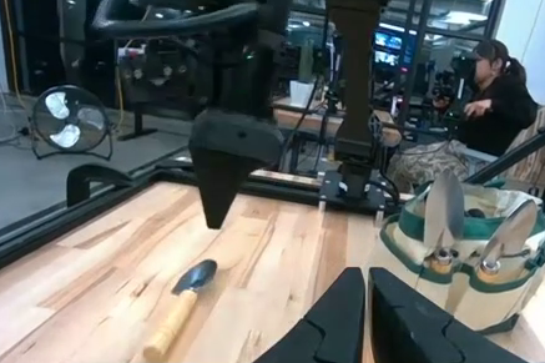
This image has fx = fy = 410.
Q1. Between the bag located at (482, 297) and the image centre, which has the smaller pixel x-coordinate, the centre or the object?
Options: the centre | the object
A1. the centre

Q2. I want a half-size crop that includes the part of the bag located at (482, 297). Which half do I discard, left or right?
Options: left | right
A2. left

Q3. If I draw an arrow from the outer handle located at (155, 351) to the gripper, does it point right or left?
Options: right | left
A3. right

